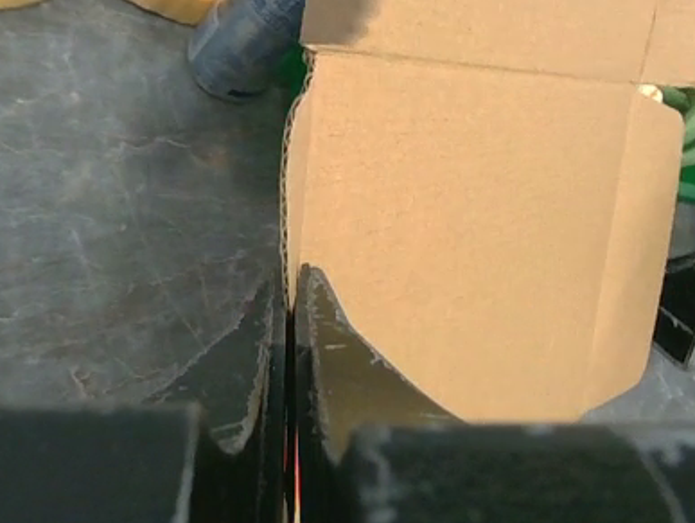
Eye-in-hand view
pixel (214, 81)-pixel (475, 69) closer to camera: pixel (475, 69)
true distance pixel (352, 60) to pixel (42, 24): 25.7 cm
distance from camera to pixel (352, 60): 16.4 cm
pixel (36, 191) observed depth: 32.8 cm
